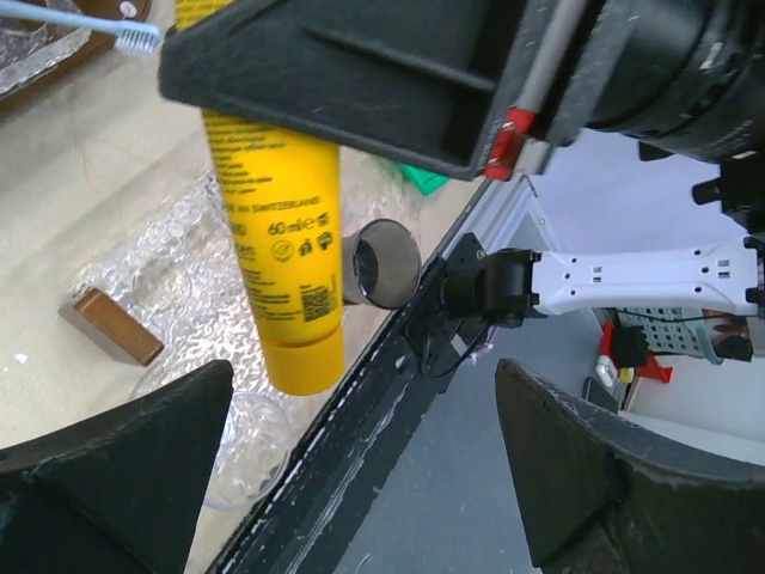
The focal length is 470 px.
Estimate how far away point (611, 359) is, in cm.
92.6
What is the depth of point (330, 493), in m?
0.490
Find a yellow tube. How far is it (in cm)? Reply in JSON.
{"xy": [277, 173], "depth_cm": 12.5}
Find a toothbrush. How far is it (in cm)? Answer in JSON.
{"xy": [136, 36], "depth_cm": 25.2}
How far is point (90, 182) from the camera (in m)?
0.362
